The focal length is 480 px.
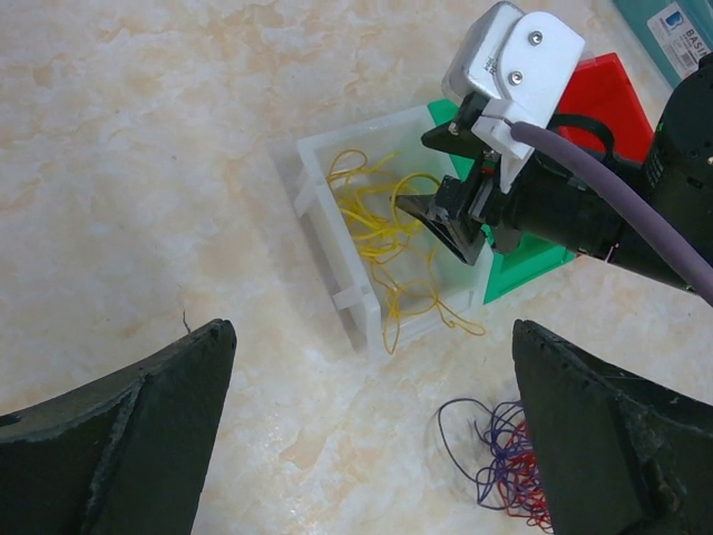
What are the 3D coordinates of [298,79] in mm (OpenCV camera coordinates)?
(-56, -179, 461)

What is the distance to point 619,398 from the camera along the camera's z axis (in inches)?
3.29

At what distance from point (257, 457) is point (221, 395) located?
281mm

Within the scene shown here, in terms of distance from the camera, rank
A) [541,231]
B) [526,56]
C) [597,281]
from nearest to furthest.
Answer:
[526,56] < [541,231] < [597,281]

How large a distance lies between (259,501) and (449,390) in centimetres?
19.1

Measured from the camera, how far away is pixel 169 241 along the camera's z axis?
40.1 cm

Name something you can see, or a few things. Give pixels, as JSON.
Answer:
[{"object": "thin yellow curly cables", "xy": [381, 234]}]

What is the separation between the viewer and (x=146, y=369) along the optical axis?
10.1 cm

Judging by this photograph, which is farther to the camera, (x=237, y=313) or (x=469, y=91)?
(x=237, y=313)

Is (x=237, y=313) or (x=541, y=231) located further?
(x=237, y=313)

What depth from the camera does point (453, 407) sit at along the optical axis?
0.45 meters

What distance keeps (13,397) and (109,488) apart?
343mm

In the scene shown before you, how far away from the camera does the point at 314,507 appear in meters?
0.40

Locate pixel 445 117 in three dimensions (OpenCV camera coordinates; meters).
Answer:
(0.075, -0.127, 0.407)

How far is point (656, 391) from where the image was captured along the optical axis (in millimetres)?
87

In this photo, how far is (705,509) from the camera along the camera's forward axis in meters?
0.06

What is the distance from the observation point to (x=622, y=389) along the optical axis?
88mm

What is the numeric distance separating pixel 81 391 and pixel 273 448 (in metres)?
0.33
